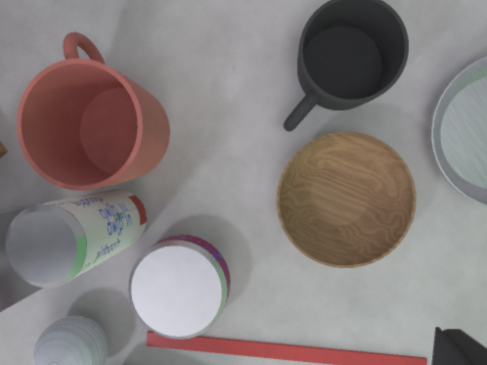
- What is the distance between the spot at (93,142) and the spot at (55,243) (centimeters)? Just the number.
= 15
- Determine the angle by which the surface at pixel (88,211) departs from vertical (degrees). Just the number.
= 0
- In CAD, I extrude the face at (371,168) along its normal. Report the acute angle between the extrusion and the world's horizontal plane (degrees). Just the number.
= 50
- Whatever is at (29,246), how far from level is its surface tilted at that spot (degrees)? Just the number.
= 0
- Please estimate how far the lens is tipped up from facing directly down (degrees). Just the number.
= 6
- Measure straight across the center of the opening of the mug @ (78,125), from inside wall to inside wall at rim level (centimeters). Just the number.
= 9
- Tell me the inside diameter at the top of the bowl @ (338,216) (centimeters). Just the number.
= 10
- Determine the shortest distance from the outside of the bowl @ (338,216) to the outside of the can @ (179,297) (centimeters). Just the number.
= 6
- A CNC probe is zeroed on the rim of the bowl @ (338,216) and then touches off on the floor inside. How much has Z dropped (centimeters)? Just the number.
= 3
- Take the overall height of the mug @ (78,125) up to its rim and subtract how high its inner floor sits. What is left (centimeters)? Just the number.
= 9
